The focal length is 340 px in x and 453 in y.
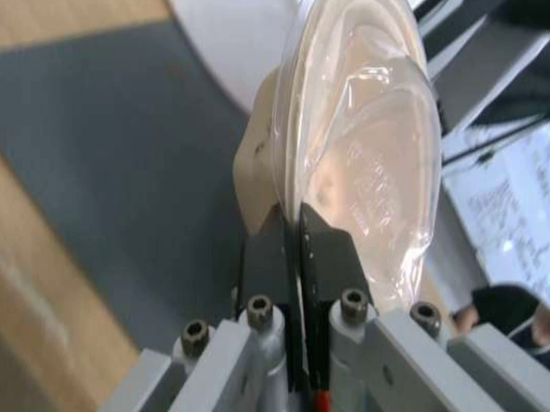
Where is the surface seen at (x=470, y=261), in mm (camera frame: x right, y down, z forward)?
(1675, 361, 2937)

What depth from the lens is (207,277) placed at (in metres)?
0.184

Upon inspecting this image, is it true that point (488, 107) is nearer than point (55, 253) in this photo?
No

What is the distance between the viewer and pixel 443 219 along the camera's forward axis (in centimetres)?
286.0

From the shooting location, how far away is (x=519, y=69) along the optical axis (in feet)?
3.438

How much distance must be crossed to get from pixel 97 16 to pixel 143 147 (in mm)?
67

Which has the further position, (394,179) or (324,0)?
(394,179)

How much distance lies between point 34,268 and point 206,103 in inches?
5.98

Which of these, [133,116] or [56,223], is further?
[133,116]

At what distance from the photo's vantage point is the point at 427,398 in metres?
0.069

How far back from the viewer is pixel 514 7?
1057 millimetres

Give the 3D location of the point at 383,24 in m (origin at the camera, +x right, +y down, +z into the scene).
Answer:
(0.060, -0.075, 0.186)

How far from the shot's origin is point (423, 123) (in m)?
0.198

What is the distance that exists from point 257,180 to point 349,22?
0.076m

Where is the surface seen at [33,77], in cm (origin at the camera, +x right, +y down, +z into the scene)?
(-10.6, -4.2, 14.1)

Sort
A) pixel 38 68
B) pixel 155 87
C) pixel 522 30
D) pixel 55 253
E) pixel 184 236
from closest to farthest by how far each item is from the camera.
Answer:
pixel 55 253 → pixel 38 68 → pixel 184 236 → pixel 155 87 → pixel 522 30

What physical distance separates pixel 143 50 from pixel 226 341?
0.578ft

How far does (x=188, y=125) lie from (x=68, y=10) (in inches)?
3.17

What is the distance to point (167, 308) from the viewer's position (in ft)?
0.508

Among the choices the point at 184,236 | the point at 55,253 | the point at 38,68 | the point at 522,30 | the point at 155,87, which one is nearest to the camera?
the point at 55,253

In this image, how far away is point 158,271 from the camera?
0.159 meters

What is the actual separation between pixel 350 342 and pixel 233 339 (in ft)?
0.102

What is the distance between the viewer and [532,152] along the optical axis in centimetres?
235.2
